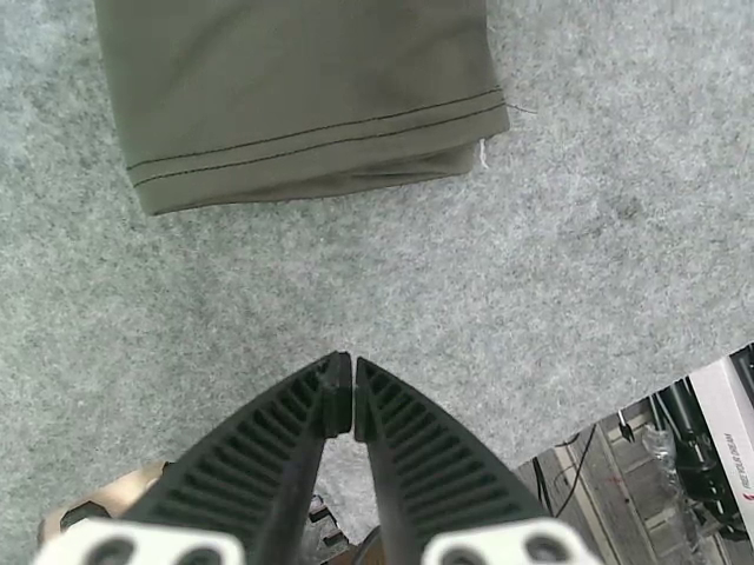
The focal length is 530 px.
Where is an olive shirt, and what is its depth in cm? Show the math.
Pixel: (296, 82)
Edges: (113, 108), (494, 69)
Size in the image = sqrt((494 - 113)^2 + (108 - 69)^2) = 383 px
Real size: about 15.6 cm
Distance = focal length * real size / size in the image = 530 * 15.6 / 383 = 21.6 cm
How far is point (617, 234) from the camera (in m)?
0.274
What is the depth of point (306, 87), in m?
0.216
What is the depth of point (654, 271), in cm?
28.1
